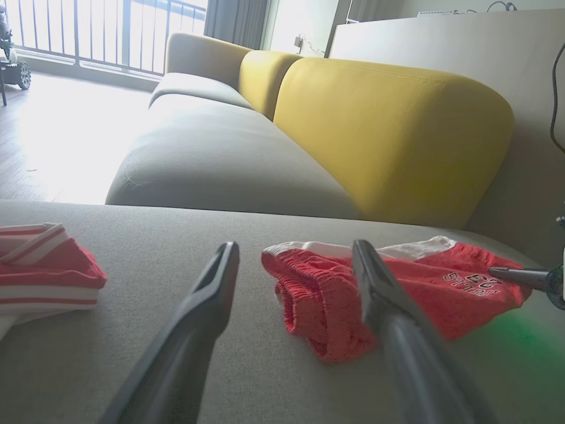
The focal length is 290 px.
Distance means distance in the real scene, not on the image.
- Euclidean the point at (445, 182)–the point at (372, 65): 453mm
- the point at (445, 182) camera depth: 689mm
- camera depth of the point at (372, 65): 898mm
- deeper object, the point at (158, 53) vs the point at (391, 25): the point at (158, 53)
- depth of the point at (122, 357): 200mm
